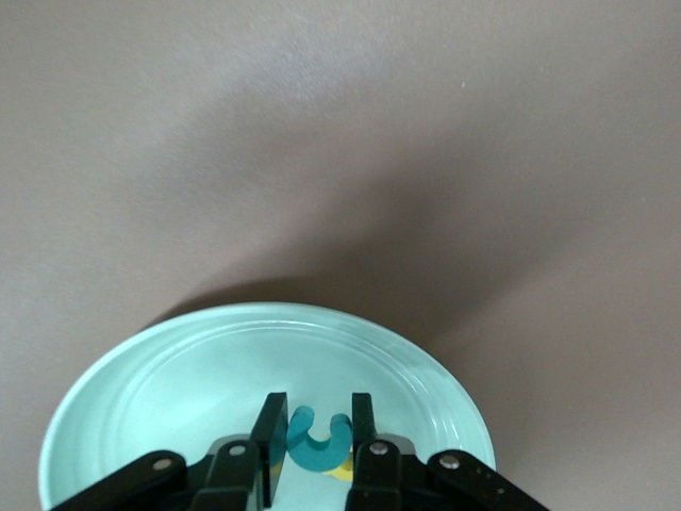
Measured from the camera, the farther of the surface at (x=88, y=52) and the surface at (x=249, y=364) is the surface at (x=249, y=364).
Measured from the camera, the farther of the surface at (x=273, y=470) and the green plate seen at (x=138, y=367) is the green plate seen at (x=138, y=367).
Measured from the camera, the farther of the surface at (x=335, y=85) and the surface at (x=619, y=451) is the surface at (x=619, y=451).
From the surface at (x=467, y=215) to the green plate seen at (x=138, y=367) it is 15.3 cm.
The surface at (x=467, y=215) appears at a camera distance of 17.5 cm.
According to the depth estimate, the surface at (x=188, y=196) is 16.6 cm from the camera.
